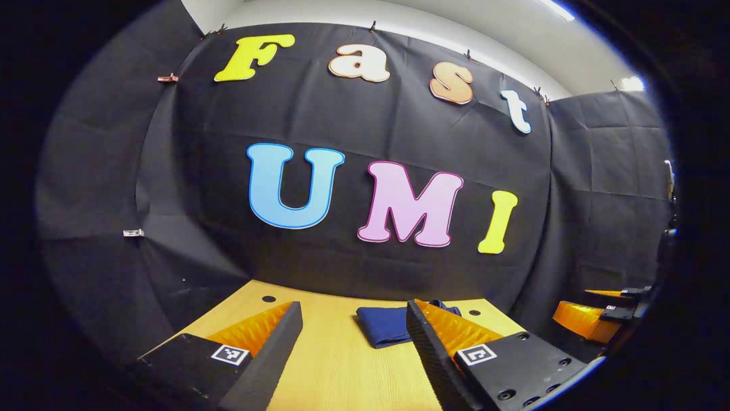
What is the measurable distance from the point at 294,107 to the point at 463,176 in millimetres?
659

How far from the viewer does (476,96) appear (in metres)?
0.703

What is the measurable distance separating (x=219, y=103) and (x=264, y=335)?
88.0 cm

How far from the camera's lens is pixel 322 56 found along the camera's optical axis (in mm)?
619

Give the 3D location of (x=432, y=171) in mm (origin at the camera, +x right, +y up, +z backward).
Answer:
(236, 134, -714)

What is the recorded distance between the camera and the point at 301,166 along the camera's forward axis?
0.665 m

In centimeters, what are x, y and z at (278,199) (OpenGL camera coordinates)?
(-28.6, 2.2, -67.3)

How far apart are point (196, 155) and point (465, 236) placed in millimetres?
1097

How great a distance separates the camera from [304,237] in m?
0.715

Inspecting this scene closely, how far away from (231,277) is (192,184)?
46.0 centimetres

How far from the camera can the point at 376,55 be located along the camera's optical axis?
640mm

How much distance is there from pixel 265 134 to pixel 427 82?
2.096 feet

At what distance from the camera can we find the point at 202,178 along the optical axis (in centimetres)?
63.8

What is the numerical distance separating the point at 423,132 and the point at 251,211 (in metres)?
0.679

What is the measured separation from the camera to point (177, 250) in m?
0.588

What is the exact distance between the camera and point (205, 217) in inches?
26.23

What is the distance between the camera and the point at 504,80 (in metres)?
0.704

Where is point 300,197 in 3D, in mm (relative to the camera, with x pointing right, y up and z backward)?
(-210, 29, -680)
